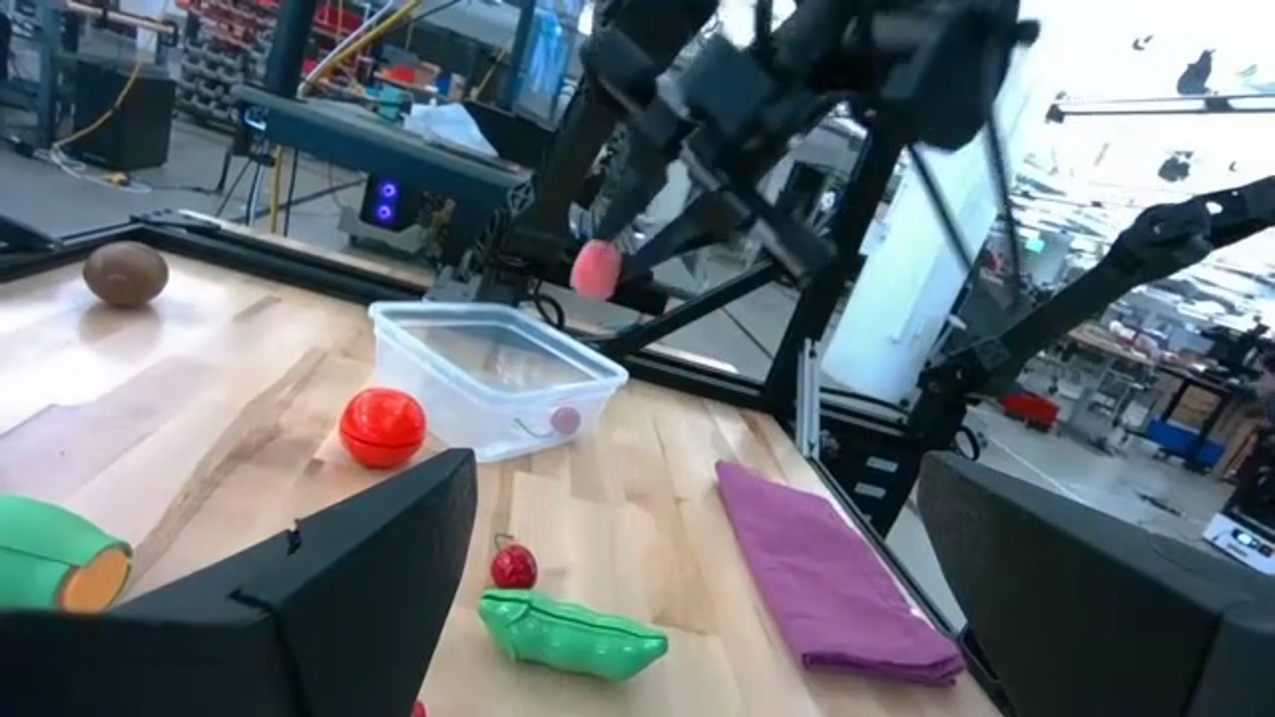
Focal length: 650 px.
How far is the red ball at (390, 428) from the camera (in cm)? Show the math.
Real size ≈ 5.5 cm
Edges: (339, 428), (425, 428)
Apparent size = 425 − 339 = 86 px
Distance from the camera = focal length × real size / apparent size = 650 × 5.5 / 86 = 41.6 cm
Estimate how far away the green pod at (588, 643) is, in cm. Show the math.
Real size ≈ 8.8 cm
Edges: (481, 613), (652, 661)
Apparent size = √((652 − 481)² + (661 − 613)²) = 178 px
Distance from the camera = focal length × real size / apparent size = 650 × 8.8 / 178 = 32.1 cm
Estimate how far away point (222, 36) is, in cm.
357.4
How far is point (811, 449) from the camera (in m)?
0.736
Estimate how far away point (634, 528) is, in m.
0.484
